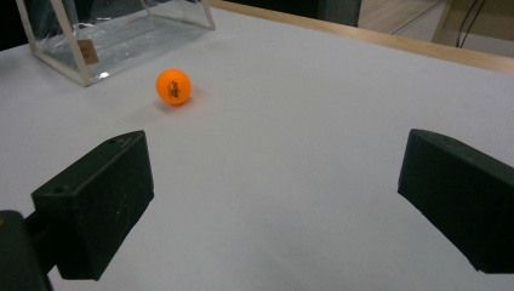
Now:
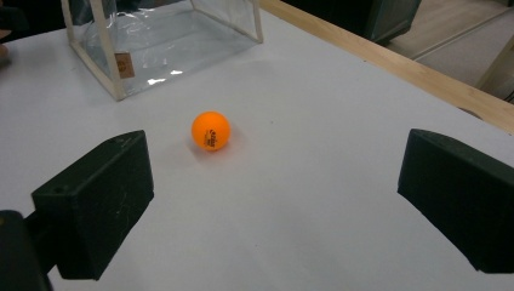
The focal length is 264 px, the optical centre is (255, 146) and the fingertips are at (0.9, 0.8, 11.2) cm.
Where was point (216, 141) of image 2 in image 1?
[179, 91]
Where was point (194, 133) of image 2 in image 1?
[159, 90]
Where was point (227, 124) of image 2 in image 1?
[187, 79]
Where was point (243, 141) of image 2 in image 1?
[205, 95]
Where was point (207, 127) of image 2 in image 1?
[169, 80]
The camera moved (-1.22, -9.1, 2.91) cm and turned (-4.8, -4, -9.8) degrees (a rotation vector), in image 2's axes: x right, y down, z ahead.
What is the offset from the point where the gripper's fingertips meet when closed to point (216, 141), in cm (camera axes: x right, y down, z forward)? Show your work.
Same point in image 1: (179, 91)
Lens distortion: small
Without the rotation = (179, 91) rotated by (4.8, 4, 9.8) degrees = (209, 58)
Shift in y = 58 - 141 = -83 px
Pixels from centre = 58 - 146 = -88 px
Depth = (focal length * move down - pixels from centre * move ahead) / shift = (264 * (-9.1) - (-88) * 2.91) / (-83) = (-2402.4 - (-256.08)) / (-83) = -2146.32 / (-83) = 25.9 cm
Right of the camera = (x - centre x) * depth / focal length = (216 - 255) * 25.9 / 264 = -3.8 cm
Down from the camera = (y - centre y) * depth / focal length = (141 - 146) * 25.9 / 264 = -0.5 cm
From the fingertips = (right, down, depth) - fingertips = (-3.8, -0.5, 25.9) - (0.9, 0.8, 11.2) = (-4.7, -1.3, 14.7) cm
Is that point where the fingertips would close? no
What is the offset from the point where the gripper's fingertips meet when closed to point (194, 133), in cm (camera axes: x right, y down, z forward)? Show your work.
Same point in image 1: (159, 90)
Lens distortion: small
Without the rotation = (159, 90) rotated by (4.8, 4, 9.8) degrees = (190, 54)
Shift in y = 54 - 133 = -79 px
Pixels from centre = 54 - 146 = -92 px
Depth = (focal length * move down - pixels from centre * move ahead) / shift = (264 * (-9.1) - (-92) * 2.91) / (-79) = (-2402.4 - (-267.72)) / (-79) = -2134.68 / (-79) = 27.0 cm
Right of the camera = (x - centre x) * depth / focal length = (194 - 255) * 27.0 / 264 = -6.2 cm
Down from the camera = (y - centre y) * depth / focal length = (133 - 146) * 27.0 / 264 = -1.3 cm
From the fingertips = (right, down, depth) - fingertips = (-6.2, -1.3, 27.0) - (0.9, 0.8, 11.2) = (-7.1, -2.1, 15.8) cm
Is that point where the fingertips would close? no
